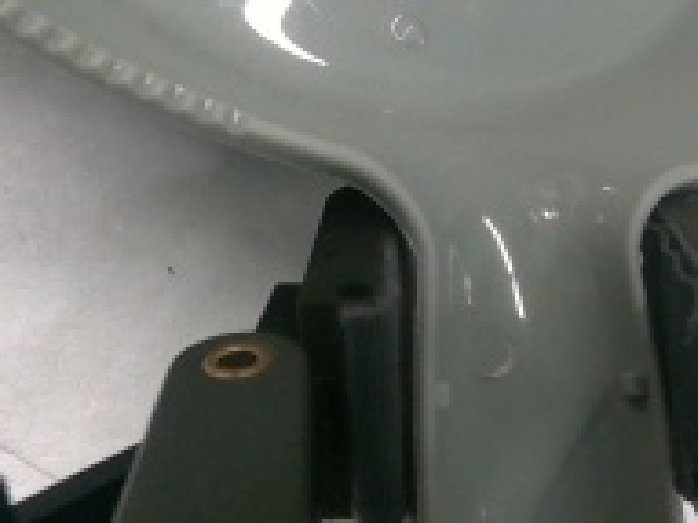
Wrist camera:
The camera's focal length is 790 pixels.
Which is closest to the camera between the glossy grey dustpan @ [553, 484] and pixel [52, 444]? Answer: The glossy grey dustpan @ [553, 484]
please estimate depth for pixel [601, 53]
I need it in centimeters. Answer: 11.8 centimeters
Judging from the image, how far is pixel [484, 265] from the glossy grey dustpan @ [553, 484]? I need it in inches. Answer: 1.0 inches
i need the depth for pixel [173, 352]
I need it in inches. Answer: 4.1 inches
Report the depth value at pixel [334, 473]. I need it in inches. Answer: 3.0 inches
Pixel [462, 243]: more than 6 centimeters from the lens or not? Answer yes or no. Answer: Yes
